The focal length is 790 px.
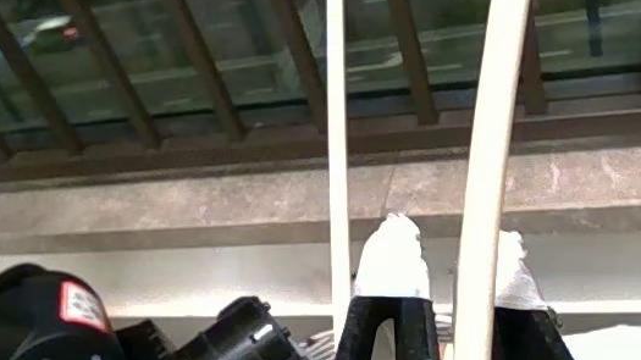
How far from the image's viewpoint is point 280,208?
1.012 m

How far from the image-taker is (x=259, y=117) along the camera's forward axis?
1.033 m

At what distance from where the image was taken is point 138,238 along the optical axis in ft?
3.569

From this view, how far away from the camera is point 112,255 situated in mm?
1230

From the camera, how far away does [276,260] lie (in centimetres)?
113.8

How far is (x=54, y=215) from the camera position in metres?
1.162

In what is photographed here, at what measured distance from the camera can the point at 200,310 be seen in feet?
4.077

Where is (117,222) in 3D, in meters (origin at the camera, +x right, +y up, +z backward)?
(-0.274, -0.060, -1.100)

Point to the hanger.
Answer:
(497,143)

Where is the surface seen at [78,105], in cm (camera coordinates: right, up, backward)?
(-32.7, 9.9, -112.5)

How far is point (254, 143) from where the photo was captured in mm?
1041
